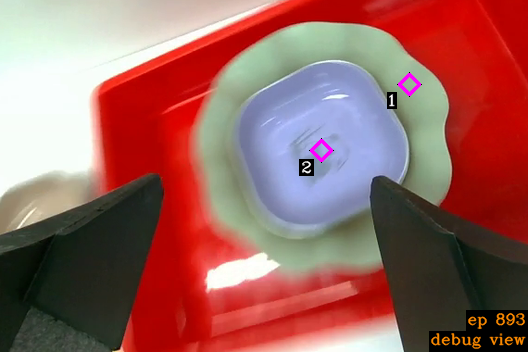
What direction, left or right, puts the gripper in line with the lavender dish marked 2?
right
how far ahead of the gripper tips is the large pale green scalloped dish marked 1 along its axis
153 millimetres
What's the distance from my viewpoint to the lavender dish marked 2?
351 millimetres
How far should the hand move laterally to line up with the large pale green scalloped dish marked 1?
117 millimetres to the right
